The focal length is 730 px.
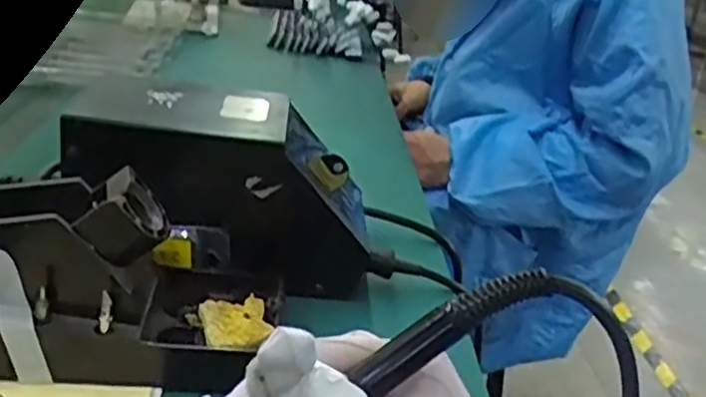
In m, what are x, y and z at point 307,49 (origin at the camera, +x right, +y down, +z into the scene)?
(-0.070, -0.231, 1.136)

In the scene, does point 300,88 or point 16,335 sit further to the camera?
point 300,88

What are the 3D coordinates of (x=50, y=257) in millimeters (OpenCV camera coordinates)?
(-147, 29, 355)

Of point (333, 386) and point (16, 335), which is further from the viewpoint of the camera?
point (16, 335)

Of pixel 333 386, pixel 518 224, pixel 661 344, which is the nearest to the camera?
pixel 333 386

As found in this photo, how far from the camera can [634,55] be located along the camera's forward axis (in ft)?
3.209

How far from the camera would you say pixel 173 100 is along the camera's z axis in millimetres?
464

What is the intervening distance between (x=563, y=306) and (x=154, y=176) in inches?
32.85

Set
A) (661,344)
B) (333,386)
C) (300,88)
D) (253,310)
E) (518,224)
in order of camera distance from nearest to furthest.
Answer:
(333,386), (253,310), (300,88), (518,224), (661,344)

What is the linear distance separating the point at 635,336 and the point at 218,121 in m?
1.844

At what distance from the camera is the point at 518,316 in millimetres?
1173

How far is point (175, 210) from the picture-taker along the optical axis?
437 millimetres

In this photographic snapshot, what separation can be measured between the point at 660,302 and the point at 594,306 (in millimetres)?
2090

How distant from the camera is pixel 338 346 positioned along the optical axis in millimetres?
239

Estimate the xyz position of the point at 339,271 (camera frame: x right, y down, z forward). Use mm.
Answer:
(-9, 46, 462)

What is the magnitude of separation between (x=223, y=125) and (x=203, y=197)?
45mm

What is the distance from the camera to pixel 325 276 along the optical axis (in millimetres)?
459

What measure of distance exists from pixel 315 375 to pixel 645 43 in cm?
89.7

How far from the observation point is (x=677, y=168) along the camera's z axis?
3.405 feet

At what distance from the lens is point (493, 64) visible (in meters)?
1.149

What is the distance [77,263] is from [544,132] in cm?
79.8

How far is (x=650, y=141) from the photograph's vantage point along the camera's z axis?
3.157ft

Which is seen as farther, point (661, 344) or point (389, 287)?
point (661, 344)
